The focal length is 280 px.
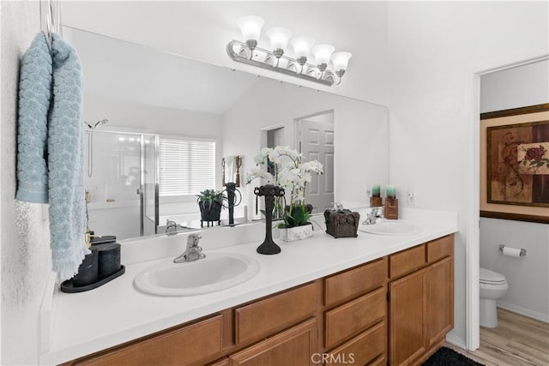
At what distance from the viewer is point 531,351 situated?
6.67ft

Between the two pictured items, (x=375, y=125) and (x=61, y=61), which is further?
(x=375, y=125)

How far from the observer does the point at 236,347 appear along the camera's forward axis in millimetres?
987

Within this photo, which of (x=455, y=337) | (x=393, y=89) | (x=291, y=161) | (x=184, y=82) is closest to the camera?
(x=184, y=82)

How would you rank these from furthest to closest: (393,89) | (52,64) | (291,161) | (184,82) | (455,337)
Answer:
(393,89)
(455,337)
(291,161)
(184,82)
(52,64)

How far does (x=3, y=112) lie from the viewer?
332 millimetres

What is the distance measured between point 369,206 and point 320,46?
1.39 metres

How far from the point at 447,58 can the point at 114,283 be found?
104 inches

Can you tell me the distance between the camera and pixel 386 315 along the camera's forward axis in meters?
1.59

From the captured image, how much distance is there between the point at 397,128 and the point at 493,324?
184 cm

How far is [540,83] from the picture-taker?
2459mm

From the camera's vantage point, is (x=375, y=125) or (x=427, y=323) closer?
(x=427, y=323)

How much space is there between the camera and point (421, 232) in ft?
6.44

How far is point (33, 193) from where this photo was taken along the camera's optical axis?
0.42 metres

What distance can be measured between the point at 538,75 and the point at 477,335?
226cm

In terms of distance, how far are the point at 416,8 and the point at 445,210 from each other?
1.72 m

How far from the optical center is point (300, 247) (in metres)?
1.57

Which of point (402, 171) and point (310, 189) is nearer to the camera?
point (310, 189)

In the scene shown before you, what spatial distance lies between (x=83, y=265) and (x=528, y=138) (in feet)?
11.2

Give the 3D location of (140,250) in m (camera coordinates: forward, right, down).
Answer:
(1.33, -0.63, 0.32)

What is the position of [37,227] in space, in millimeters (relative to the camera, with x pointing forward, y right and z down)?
(610, -513, 97)

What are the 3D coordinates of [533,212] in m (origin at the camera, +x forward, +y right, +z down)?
(2.50, 2.30, 0.26)

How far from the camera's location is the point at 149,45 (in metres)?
1.35
